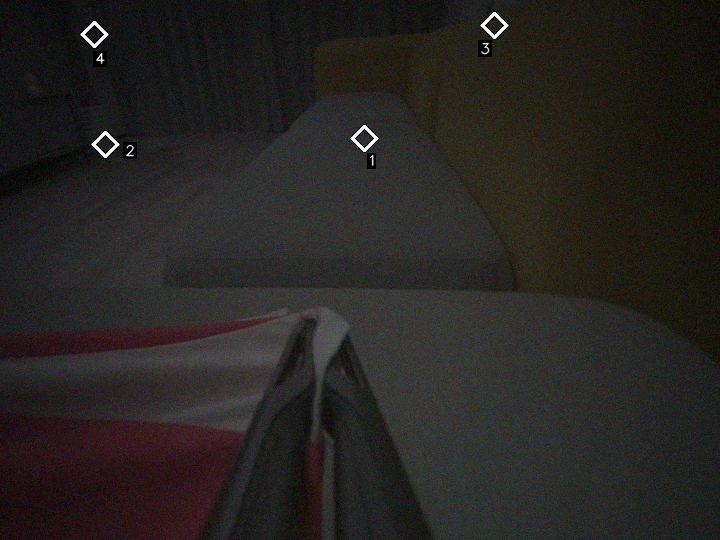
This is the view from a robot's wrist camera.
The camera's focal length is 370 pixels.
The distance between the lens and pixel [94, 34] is 306.7 cm.
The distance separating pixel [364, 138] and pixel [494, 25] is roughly 41.8 cm.
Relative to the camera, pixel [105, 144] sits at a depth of 281.7 cm.
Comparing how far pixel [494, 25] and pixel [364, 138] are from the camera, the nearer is pixel [494, 25].
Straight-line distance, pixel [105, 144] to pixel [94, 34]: 111.4 cm.
